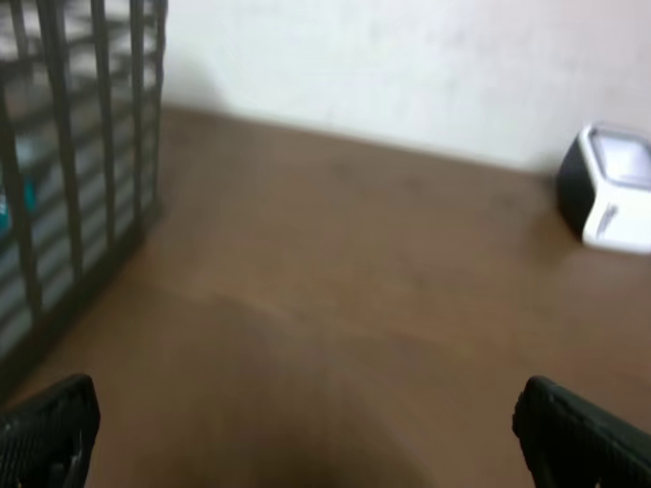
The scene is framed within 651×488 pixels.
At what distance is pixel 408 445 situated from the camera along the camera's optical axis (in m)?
0.26

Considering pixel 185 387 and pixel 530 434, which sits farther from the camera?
pixel 185 387

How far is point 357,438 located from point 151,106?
24.4 centimetres

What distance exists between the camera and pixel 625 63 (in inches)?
20.17

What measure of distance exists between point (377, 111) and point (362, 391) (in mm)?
398

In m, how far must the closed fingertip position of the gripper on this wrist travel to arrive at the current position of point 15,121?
0.16

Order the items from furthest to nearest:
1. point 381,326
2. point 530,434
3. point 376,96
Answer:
1. point 376,96
2. point 381,326
3. point 530,434

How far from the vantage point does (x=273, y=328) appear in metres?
0.31

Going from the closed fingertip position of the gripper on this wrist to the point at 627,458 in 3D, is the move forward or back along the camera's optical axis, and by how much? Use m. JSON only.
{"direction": "back", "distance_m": 0.029}

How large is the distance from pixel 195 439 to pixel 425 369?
0.16 metres

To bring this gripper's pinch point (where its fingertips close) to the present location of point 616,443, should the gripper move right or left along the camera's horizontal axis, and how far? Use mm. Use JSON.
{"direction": "right", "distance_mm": 50}

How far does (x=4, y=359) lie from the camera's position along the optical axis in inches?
8.26

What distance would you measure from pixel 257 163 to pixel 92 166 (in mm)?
276

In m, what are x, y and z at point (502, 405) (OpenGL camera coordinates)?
(0.115, -0.105, -0.290)

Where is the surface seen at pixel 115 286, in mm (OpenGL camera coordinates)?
(-154, -31, -316)

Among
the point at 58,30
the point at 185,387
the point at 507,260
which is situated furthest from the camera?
the point at 507,260

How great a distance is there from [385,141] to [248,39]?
0.715 feet

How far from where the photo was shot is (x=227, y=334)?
0.985ft

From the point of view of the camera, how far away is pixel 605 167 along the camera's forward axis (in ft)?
1.51

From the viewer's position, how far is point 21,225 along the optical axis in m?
0.19

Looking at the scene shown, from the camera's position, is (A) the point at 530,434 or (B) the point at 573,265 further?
(B) the point at 573,265

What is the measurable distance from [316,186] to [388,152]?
0.473 feet

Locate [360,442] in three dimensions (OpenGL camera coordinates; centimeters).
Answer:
(2.0, -11.4, -25.4)

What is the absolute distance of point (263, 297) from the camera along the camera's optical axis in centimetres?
33.3

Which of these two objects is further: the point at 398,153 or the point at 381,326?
the point at 398,153

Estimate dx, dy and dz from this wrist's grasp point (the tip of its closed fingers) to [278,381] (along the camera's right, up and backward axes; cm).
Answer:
(-2.4, -5.3, -18.2)

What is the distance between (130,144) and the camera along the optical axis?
0.27 m
